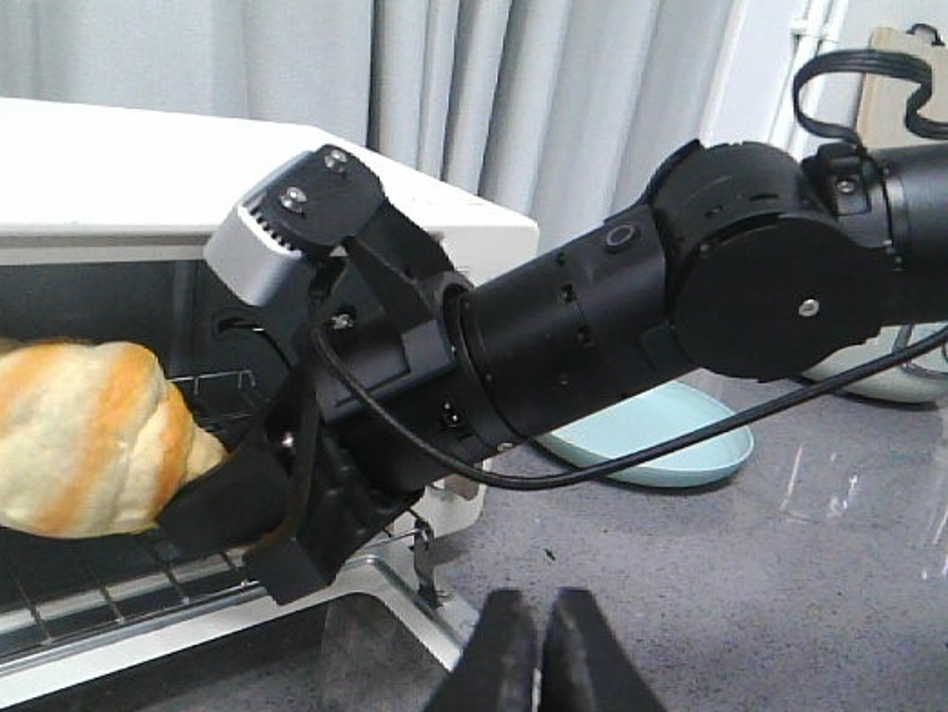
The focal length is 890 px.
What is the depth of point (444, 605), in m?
0.406
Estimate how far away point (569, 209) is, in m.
0.863
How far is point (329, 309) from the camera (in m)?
0.287
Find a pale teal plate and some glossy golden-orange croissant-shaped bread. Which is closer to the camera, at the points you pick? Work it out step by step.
Pale teal plate: pixel (665, 413), depth ≈ 74.8 cm
Glossy golden-orange croissant-shaped bread: pixel (80, 440), depth ≈ 29.4 cm
Depths: 29.4 < 74.8
Closer: glossy golden-orange croissant-shaped bread
